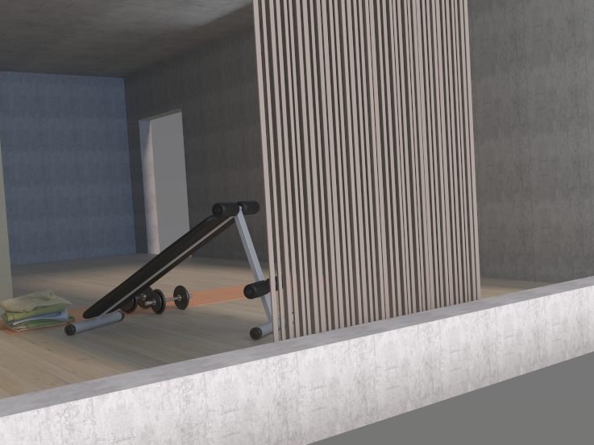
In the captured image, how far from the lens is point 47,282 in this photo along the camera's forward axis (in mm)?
7595

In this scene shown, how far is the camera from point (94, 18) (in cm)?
772

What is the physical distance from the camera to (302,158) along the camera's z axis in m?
2.62

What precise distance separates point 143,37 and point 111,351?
5773 mm

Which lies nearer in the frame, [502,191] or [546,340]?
[546,340]

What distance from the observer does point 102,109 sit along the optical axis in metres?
11.2

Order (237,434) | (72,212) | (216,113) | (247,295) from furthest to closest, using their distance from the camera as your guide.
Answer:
(72,212)
(216,113)
(247,295)
(237,434)

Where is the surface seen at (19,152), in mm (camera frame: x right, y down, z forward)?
(-3992, -1009, 10520)

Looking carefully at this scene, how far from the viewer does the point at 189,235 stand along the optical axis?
159 inches

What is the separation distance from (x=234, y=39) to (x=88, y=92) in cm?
345

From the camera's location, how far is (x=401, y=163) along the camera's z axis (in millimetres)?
2858

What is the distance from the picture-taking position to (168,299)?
5.04 m

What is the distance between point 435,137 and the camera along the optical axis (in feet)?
9.74

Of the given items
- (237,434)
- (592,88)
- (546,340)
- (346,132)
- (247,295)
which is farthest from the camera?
(592,88)

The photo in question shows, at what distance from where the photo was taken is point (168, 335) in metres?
4.16

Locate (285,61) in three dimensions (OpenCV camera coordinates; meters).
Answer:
(-0.04, -0.57, 2.56)

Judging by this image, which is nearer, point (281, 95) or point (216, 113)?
point (281, 95)

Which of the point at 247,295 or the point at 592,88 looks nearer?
the point at 247,295

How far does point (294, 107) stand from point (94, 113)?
363 inches

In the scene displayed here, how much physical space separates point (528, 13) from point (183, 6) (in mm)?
3637

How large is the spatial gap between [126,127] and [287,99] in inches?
367

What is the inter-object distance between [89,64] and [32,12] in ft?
9.33

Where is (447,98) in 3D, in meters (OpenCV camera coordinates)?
(0.64, -0.53, 3.02)
